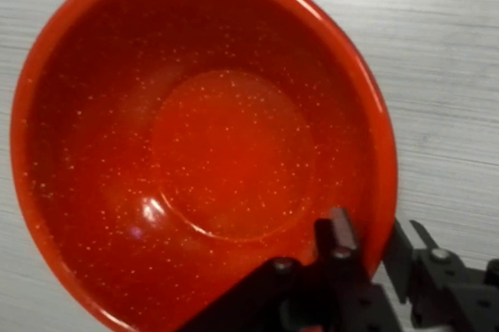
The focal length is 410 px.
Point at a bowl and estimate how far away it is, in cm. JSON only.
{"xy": [234, 152], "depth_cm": 20.4}
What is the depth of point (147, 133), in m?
0.206
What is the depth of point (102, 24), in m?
0.156
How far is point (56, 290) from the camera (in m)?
0.276
